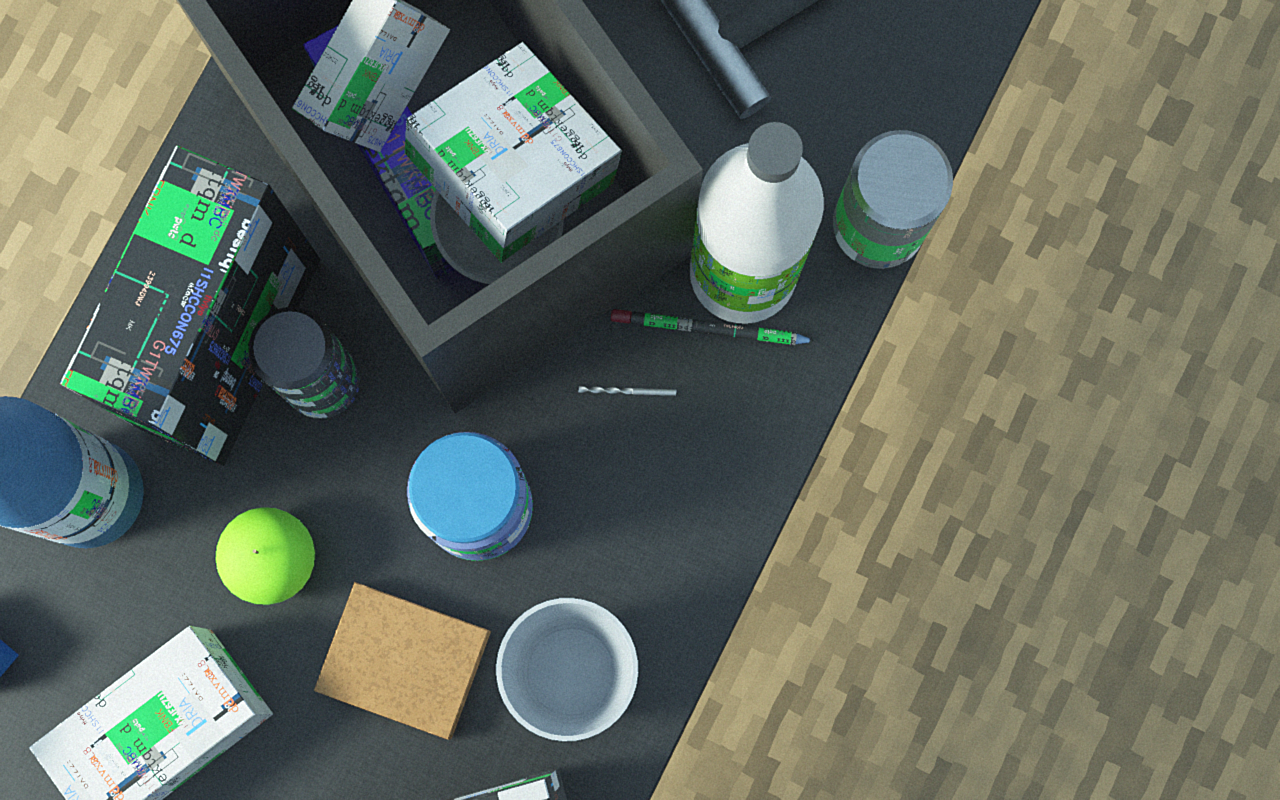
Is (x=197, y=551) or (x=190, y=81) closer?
(x=197, y=551)

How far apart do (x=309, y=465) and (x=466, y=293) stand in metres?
0.162

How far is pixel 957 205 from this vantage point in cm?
223.2

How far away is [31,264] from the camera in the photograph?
7.267 ft

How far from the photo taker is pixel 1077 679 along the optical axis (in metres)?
2.147

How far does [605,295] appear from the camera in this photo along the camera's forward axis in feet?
4.276

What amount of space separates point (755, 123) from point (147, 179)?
0.433 metres

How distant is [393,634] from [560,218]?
304 millimetres

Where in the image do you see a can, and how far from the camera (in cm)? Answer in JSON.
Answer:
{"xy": [304, 362], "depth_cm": 121.6}

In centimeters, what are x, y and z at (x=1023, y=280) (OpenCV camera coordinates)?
(43.9, -13.7, 221.8)

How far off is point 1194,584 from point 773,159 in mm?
1273

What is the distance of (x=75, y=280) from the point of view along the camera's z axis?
2.212 m

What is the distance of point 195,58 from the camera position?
2.255 meters

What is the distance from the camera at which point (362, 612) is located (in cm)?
130.2

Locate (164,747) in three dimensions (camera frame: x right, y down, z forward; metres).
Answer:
(-0.305, 0.223, 1.244)

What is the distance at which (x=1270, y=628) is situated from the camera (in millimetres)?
2157

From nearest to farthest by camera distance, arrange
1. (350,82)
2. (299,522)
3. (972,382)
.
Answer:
(350,82) < (299,522) < (972,382)
